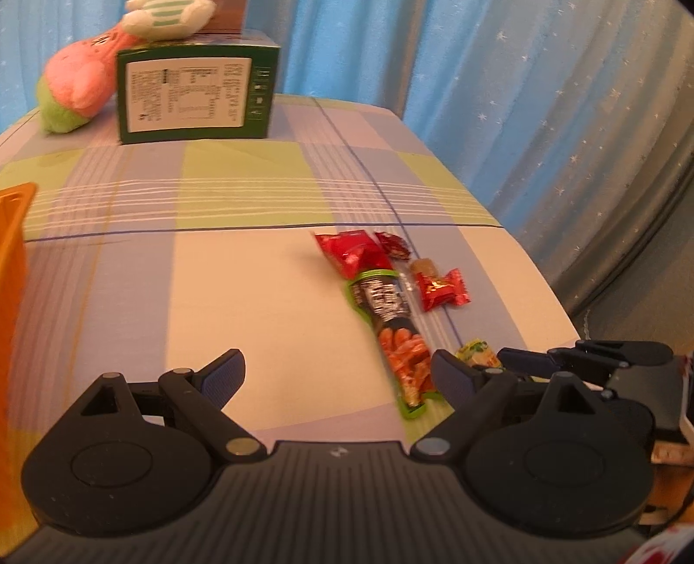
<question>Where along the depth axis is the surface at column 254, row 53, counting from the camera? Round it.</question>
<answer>~30 centimeters</answer>
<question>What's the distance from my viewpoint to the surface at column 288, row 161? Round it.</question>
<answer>~36 centimeters</answer>
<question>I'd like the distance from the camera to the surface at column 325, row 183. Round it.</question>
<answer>~35 centimeters</answer>
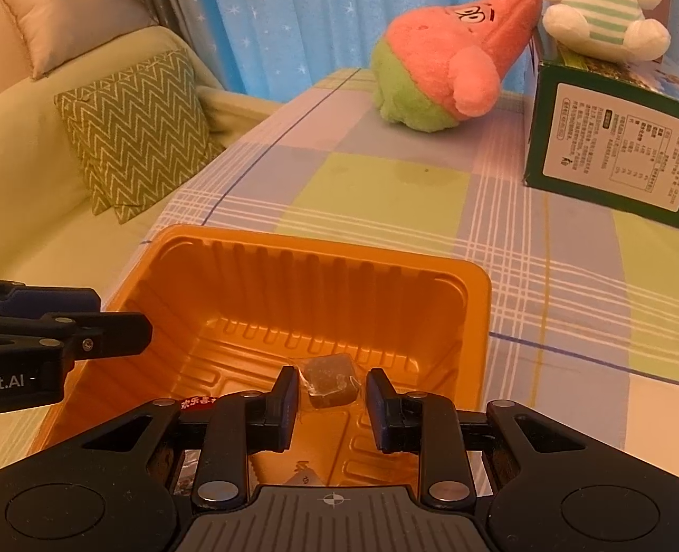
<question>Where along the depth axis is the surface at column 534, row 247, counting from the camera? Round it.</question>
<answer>~29 centimeters</answer>
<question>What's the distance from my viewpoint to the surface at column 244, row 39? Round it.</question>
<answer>~102 centimeters</answer>
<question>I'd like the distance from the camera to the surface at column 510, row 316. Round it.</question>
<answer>~26 centimeters</answer>
